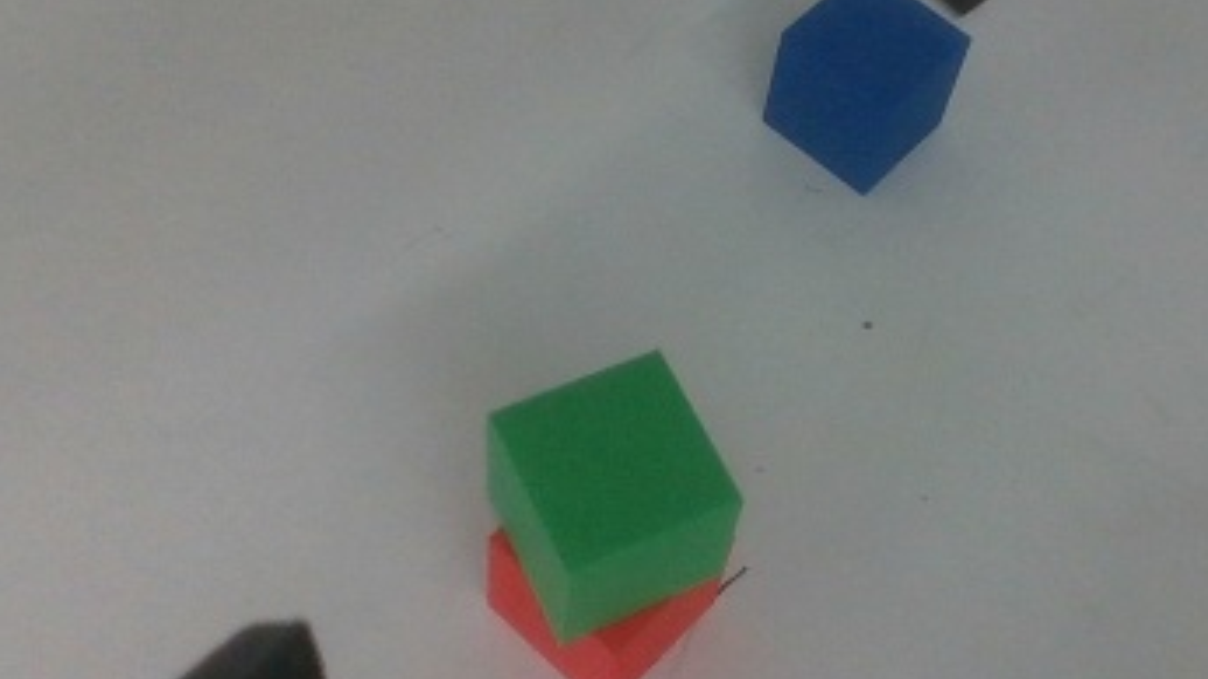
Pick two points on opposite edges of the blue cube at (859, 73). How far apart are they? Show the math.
Physical span ≈ 6.8 cm
Edges: (791, 22), (931, 127)
Span in pixels = √((931 - 791)² + (127 - 22)²) = 175 px
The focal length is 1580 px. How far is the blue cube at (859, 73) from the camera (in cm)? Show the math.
Distance from the camera = focal length × physical span / span in pixels = 1580 × 6.8 / 175 = 61.4 cm
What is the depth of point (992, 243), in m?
0.608
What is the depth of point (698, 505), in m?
0.408
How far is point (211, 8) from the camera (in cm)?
63.0
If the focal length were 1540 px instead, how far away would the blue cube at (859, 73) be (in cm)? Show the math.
Distance from the camera = focal length × physical span / span in pixels = 1540 × 6.8 / 175 = 59.8 cm
